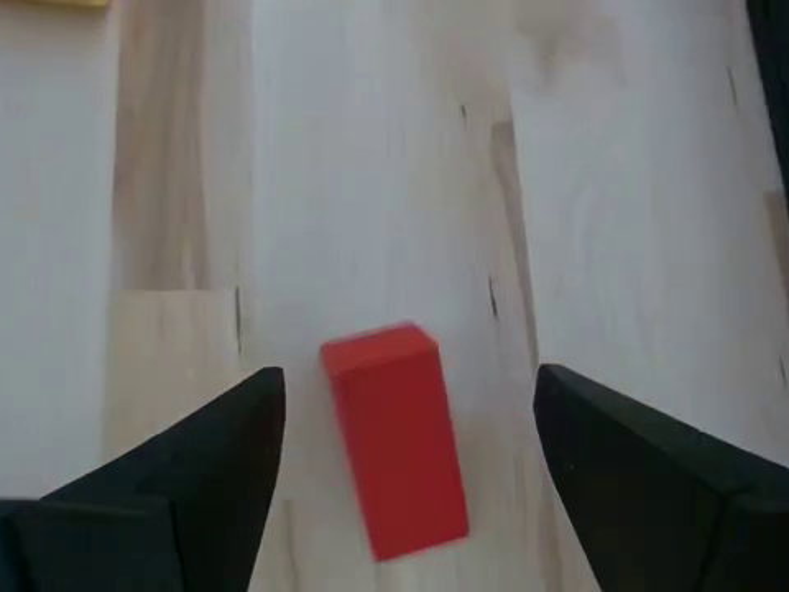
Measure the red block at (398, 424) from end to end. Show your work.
Real size ≈ 6.0 cm
Opposite edges: (373, 330), (430, 546)
Apparent size = √((430 - 373)² + (546 - 330)²) = 223 px
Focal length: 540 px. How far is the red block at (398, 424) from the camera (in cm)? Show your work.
Distance from the camera = focal length × real size / apparent size = 540 × 6.0 / 223 = 14.5 cm
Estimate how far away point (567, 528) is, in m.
0.15
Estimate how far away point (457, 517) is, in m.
0.14
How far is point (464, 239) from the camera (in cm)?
16.5
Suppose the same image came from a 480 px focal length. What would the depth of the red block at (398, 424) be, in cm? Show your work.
Distance from the camera = focal length × real size / apparent size = 480 × 6.0 / 223 = 12.9 cm
